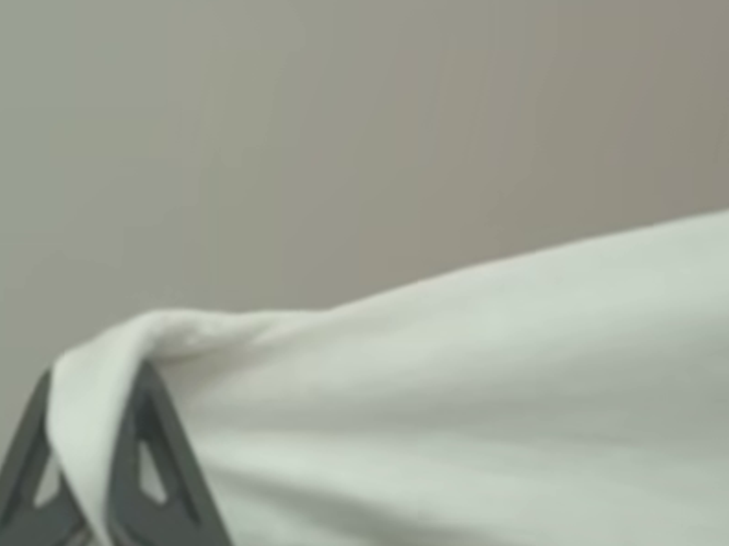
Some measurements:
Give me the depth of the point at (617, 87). ~34.6 cm
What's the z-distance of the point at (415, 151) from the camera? ~33.0 cm
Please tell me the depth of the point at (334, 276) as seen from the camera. ~33.5 cm
